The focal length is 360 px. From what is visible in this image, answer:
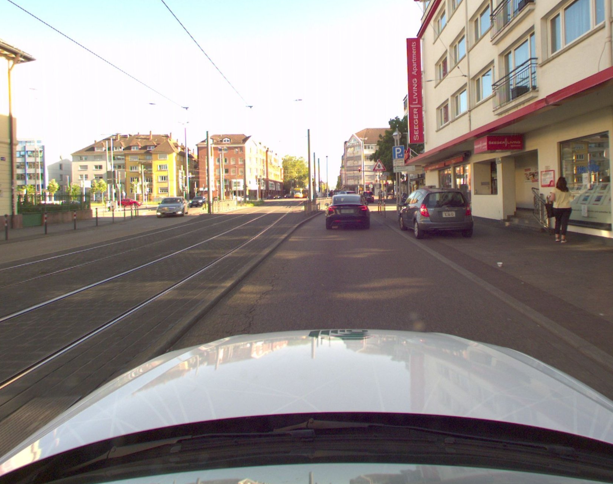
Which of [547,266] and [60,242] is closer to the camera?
[547,266]

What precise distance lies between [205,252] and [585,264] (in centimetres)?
858

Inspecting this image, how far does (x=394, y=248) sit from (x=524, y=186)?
10004mm

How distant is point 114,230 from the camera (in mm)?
18700

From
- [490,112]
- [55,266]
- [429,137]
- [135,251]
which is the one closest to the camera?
[55,266]

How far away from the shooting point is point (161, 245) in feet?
36.8

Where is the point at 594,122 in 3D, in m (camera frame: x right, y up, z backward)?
(7.30, 2.95, -8.29)

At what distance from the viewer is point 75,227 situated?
21.2m

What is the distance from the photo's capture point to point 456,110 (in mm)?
18879

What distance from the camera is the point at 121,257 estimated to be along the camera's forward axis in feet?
30.7

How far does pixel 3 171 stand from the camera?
741 inches

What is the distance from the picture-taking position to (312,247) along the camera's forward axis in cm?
1044

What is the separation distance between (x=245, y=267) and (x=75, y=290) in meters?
2.78

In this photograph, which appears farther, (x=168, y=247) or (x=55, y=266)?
(x=168, y=247)

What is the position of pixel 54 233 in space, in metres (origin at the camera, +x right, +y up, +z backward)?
(-11.67, 0.50, -17.94)

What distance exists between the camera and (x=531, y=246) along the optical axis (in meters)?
8.63

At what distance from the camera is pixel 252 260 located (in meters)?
8.17

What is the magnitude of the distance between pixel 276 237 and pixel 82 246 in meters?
6.04

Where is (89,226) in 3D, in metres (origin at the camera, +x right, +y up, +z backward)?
(-12.09, 0.98, -21.41)

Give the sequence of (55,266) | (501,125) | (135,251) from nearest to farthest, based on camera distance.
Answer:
(55,266), (135,251), (501,125)

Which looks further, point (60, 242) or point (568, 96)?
point (60, 242)

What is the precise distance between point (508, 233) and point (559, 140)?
319 centimetres

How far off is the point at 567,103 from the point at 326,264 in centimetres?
670
